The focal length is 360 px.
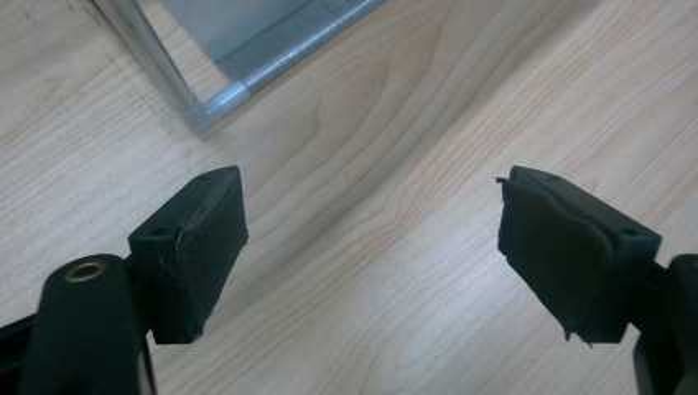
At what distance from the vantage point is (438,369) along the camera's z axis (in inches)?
6.88

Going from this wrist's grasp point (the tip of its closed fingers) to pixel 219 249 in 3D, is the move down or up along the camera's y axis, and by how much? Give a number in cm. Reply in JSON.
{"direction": "down", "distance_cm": 1.7}

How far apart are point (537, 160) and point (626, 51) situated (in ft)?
0.334

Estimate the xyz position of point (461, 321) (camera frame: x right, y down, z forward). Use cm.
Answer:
(5.7, 6.3, 18.1)

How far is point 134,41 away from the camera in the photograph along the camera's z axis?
0.376 feet

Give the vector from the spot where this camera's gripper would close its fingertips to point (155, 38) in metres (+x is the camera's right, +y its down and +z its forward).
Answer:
(-0.069, -0.049, 0.011)

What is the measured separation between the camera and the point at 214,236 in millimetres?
85

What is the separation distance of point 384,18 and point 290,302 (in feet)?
0.557

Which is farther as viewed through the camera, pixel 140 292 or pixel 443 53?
pixel 443 53

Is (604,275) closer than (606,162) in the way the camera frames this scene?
Yes

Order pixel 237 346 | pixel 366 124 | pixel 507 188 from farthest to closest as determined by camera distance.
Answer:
pixel 366 124
pixel 237 346
pixel 507 188

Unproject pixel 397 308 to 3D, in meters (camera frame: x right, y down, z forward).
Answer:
(0.024, 0.055, 0.179)

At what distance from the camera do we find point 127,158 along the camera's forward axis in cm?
18.0

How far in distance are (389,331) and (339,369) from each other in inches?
1.17

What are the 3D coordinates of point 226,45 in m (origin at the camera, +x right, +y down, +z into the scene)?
(-0.068, -0.085, 0.198)

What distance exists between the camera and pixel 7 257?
166mm

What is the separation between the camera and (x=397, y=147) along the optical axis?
0.197m

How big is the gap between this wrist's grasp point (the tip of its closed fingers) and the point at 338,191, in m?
0.081

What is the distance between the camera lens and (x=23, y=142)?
17.7 cm

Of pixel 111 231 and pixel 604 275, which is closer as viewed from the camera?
pixel 604 275

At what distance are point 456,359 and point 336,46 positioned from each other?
18.0 centimetres

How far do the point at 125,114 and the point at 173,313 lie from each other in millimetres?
153

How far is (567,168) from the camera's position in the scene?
0.671 ft

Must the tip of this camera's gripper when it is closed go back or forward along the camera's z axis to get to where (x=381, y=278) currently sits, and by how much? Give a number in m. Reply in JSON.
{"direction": "forward", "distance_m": 0.073}

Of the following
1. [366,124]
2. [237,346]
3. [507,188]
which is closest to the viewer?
[507,188]

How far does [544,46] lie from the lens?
0.723 feet
